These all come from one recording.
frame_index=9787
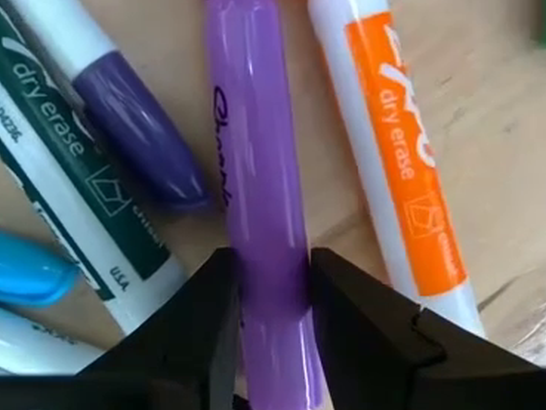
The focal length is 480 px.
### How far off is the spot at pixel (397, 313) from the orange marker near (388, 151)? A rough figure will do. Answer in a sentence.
They're about 39 mm apart.

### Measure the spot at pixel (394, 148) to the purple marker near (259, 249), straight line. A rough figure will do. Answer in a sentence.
I get 35 mm.

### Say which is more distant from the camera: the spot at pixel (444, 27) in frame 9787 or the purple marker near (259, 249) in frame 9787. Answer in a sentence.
The spot at pixel (444, 27) in frame 9787 lies farther out.

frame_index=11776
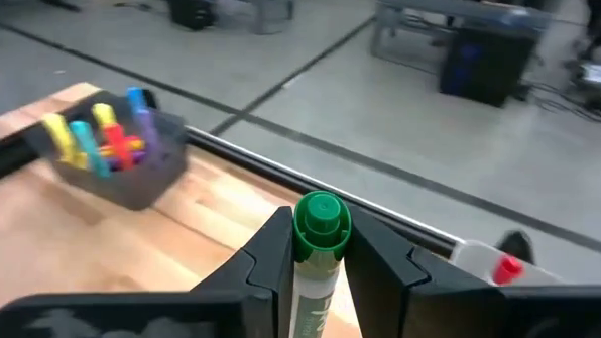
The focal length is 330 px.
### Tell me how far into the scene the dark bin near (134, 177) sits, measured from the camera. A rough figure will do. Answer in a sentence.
The depth is 417 mm.

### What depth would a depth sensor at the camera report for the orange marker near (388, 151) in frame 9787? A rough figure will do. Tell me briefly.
Roughly 102 mm from the viewpoint.

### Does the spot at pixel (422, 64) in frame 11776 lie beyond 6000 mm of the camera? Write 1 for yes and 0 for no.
0

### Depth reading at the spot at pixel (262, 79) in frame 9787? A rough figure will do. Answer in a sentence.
The camera is 91 mm from the spot at pixel (262, 79) in frame 9787.

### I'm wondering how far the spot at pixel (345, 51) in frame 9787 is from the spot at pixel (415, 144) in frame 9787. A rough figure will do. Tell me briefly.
Best guess: 24 mm.

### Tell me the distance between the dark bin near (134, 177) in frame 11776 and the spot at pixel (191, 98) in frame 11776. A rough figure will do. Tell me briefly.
Straight line: 2063 mm.

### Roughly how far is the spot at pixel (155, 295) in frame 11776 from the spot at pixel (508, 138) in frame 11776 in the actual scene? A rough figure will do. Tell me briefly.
Somewhere around 2455 mm.

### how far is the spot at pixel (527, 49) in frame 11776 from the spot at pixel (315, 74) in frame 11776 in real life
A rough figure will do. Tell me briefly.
Straight line: 1429 mm.

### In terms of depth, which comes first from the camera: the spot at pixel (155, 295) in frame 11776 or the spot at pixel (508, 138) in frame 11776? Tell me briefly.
The spot at pixel (155, 295) in frame 11776, I think.

